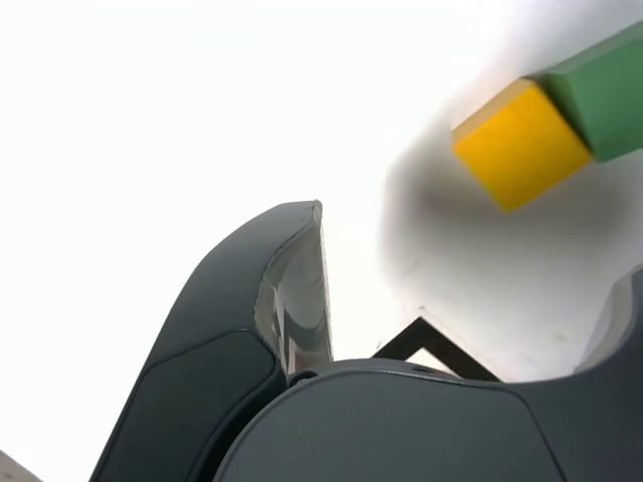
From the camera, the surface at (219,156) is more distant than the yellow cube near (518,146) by 3.5 in.
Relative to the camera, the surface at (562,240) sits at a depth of 8.4 in.
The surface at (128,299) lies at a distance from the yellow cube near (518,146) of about 12.2 in.
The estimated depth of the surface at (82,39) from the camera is 9.6 in.
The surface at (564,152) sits 6.1 in from the camera.
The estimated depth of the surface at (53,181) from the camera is 11.7 in.
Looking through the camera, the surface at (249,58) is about 8.6 in away.
